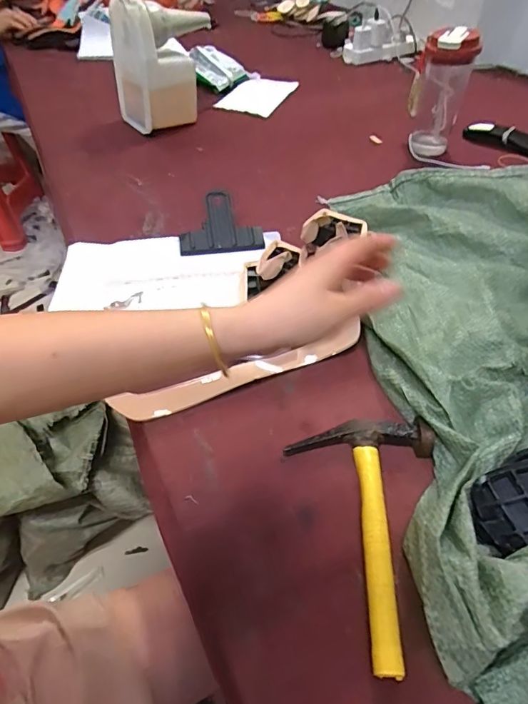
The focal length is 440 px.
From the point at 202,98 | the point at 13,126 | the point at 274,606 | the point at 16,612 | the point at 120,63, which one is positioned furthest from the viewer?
the point at 13,126

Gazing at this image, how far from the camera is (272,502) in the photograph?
1.292 ft

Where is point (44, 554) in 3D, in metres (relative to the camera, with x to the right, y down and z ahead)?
(-0.445, 0.411, 0.903)

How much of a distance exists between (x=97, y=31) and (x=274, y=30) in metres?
0.58

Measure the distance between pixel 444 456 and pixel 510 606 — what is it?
0.15 meters

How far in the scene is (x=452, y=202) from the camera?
656 mm

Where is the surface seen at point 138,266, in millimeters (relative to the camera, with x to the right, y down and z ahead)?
(-169, -115, 599)

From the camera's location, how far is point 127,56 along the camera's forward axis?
80.8cm

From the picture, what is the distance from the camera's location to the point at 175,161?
0.82 meters

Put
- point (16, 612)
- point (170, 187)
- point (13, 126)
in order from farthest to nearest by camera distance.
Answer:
point (13, 126) > point (170, 187) > point (16, 612)

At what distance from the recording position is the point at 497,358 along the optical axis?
17.74 inches

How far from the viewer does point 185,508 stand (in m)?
0.39

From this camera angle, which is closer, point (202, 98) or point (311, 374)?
point (311, 374)

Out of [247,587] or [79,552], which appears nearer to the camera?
[247,587]

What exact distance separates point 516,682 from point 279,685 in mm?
152

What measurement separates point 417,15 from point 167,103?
2.853ft

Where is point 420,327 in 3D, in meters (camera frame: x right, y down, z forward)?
(0.175, -0.027, 0.496)

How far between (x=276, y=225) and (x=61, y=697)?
0.59 meters

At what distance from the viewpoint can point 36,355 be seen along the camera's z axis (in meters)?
0.28

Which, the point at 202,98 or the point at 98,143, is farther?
the point at 202,98

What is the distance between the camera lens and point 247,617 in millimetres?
334

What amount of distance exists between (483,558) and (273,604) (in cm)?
15.5

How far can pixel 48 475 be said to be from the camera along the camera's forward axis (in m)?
0.76
